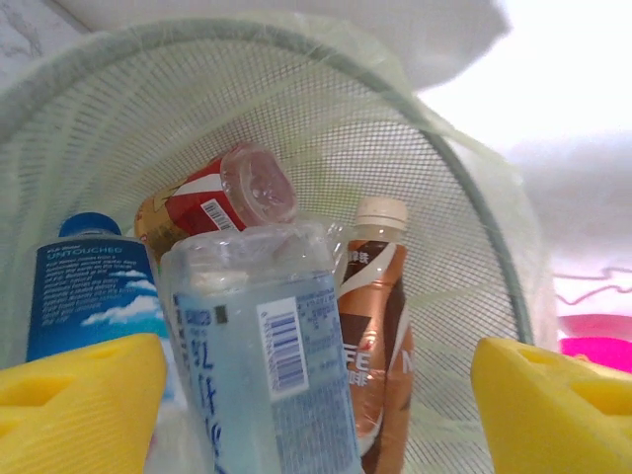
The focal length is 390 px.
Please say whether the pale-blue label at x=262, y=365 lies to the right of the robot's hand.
no
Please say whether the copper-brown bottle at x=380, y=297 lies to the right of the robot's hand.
yes
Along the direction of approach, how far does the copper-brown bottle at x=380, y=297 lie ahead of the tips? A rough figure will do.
~11 centimeters
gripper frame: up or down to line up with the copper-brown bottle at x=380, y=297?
down
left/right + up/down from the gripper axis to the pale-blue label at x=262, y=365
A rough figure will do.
2 centimeters left / 3 centimeters down
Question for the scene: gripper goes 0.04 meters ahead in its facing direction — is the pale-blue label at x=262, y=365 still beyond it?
no
